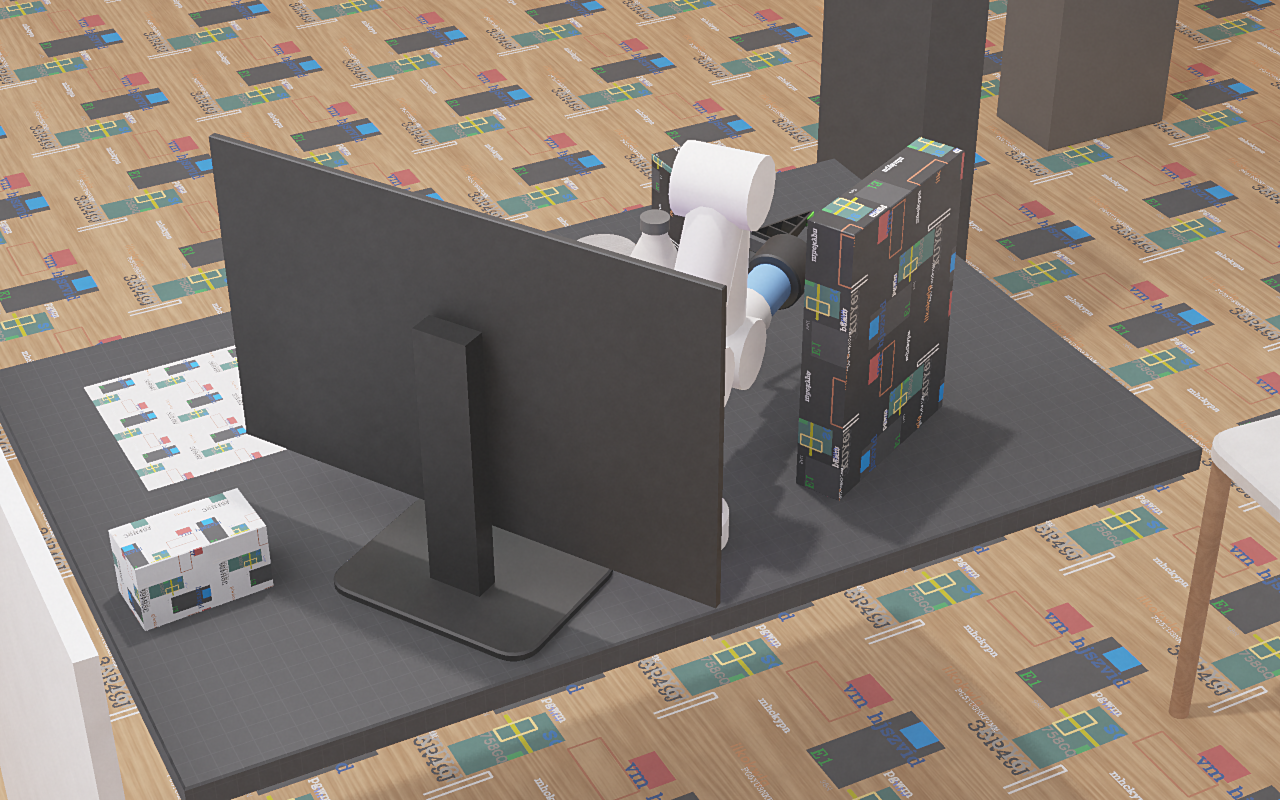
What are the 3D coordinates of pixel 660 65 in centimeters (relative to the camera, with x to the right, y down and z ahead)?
(4.5, -73.5, 479.0)

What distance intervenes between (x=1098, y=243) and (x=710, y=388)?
253.9 cm

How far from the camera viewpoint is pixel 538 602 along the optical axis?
6.467ft

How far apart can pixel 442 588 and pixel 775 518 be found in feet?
1.09

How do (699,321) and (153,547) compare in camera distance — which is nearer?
(699,321)

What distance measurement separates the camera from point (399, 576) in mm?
2003

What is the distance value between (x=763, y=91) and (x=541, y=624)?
289.0cm

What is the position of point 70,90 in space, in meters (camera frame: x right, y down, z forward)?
(-1.228, -0.667, 4.698)

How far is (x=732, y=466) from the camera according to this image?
2162mm

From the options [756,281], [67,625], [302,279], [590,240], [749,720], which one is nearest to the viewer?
[67,625]

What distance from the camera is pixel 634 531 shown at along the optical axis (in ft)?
6.13

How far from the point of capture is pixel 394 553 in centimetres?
203.2

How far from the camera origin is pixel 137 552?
1935mm

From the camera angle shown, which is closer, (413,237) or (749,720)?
(413,237)

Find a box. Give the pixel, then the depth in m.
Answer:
(191, 558), 1.942 m

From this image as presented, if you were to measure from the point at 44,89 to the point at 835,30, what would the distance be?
2.07 metres

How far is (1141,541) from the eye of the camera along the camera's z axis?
336.4cm

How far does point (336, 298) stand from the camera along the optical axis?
192.2cm
